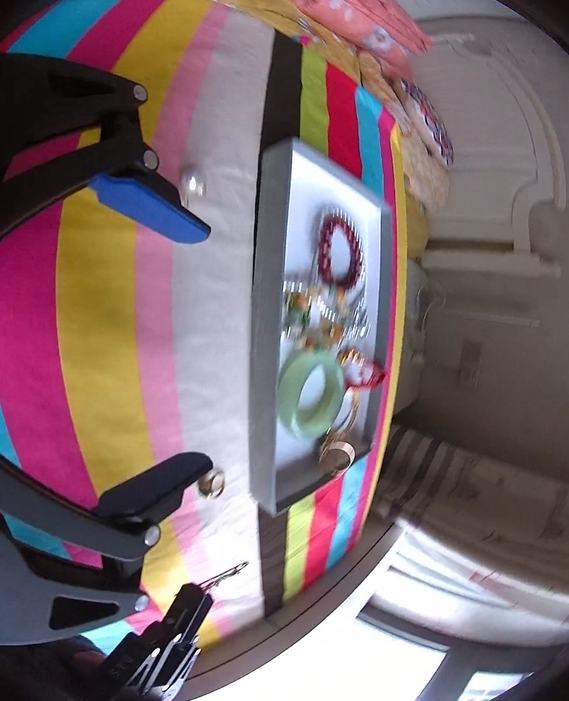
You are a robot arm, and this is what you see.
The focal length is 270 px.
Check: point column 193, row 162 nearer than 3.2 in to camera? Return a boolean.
false
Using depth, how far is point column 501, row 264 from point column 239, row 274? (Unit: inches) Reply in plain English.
39.1 in or so.
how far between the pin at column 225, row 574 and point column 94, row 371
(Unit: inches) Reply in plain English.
Just about 9.6 in.
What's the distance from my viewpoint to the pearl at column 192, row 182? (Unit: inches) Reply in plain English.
Roughly 5.3 in from the viewpoint.
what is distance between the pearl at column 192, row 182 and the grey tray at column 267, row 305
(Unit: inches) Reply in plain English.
Just about 3.7 in.
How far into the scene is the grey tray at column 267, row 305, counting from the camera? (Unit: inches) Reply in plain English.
7.0 in.
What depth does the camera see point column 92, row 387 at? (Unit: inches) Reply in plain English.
It's roughly 4.8 in from the lens.
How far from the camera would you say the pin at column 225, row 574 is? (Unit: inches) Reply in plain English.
It's about 8.3 in away.
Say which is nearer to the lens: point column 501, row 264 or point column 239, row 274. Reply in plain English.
Point column 239, row 274 is in front.
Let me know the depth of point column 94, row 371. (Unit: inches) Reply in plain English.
Maybe 4.8 in.
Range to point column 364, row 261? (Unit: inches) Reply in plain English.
Its depth is about 11.1 in.
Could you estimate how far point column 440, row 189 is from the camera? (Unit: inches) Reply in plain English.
That's 30.2 in.
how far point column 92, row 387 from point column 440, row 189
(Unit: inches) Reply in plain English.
~44.3 in
